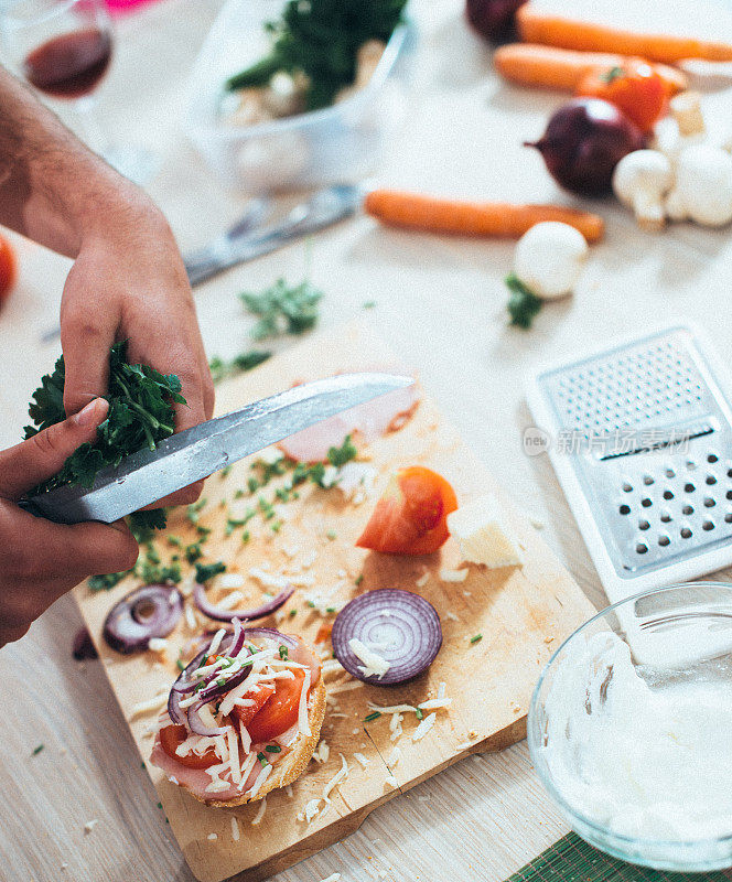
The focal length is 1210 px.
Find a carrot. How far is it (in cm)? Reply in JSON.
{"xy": [473, 216], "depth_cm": 86.5}
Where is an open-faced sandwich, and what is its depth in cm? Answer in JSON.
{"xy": [243, 716], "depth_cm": 58.1}
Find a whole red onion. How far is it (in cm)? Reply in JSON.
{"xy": [588, 144], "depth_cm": 82.7}
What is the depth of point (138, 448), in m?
0.607
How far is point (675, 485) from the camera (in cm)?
64.5
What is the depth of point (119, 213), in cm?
68.1
